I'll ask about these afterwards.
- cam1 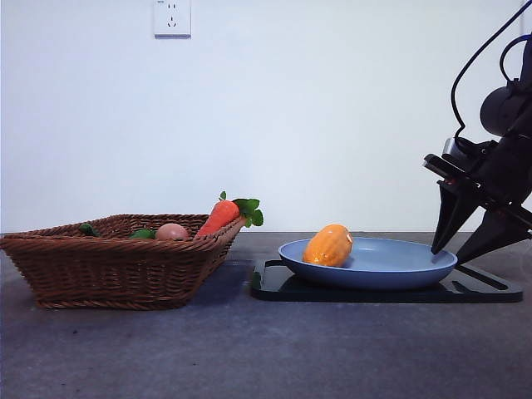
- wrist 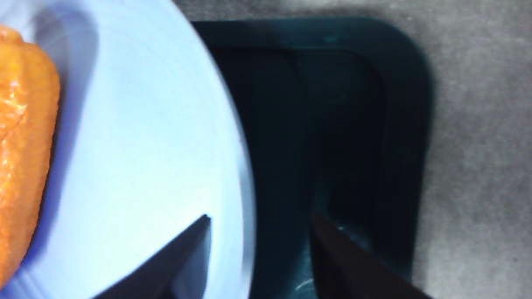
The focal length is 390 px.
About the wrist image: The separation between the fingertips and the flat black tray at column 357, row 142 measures 4.0 centimetres.
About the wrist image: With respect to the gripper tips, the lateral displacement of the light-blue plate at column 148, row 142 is 4.7 centimetres left.
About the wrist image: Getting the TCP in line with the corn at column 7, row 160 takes 10.6 centimetres left and 0.1 centimetres up.
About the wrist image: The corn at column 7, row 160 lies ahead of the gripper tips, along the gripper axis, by 4.6 centimetres.
